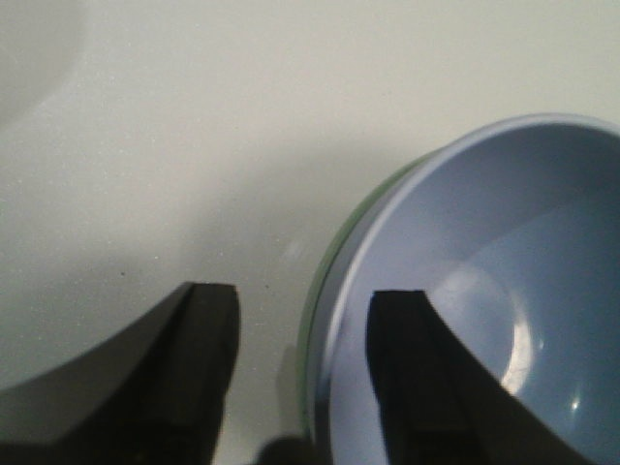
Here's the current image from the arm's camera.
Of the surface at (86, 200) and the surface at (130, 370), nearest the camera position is the surface at (130, 370).
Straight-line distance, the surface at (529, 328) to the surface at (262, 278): 3.9 inches.
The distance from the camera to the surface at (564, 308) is 6.8 inches.
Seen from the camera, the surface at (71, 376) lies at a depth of 2.9 inches.
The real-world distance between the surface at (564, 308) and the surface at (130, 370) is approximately 6.0 inches.
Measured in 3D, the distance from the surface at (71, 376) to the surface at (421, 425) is 2.2 inches.
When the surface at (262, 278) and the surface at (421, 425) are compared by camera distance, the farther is the surface at (262, 278).
